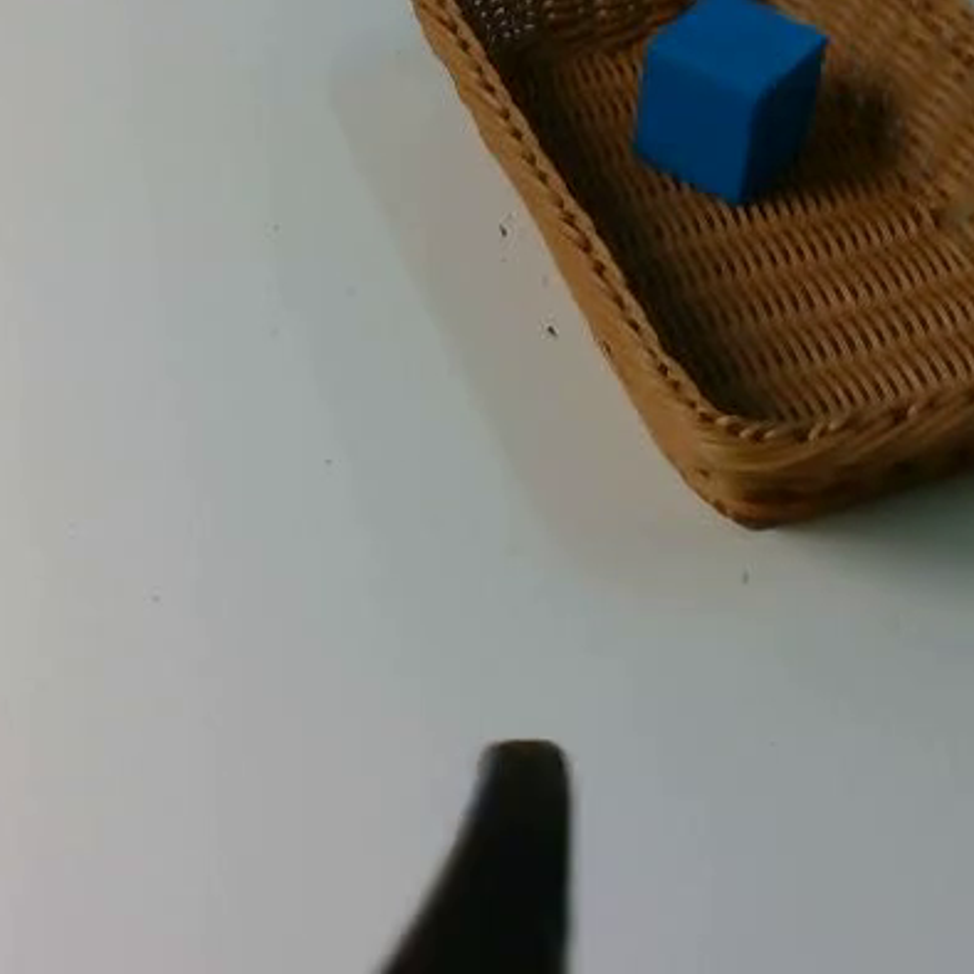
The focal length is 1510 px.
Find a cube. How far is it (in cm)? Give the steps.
Position in the image: (730, 90)
Edge pixels: (681, 181), (769, 5)
Span in pixels = √((769 - 681)² + (181 - 5)²) = 197 px
Real span ≈ 7.2 cm
Distance = focal length × real span / span in pixels = 1510 × 7.2 / 197 = 55.2 cm
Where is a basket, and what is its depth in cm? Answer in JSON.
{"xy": [587, 258], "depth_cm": 48.0}
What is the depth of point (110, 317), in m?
0.545
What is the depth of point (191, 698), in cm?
44.4
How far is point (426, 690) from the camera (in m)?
0.447
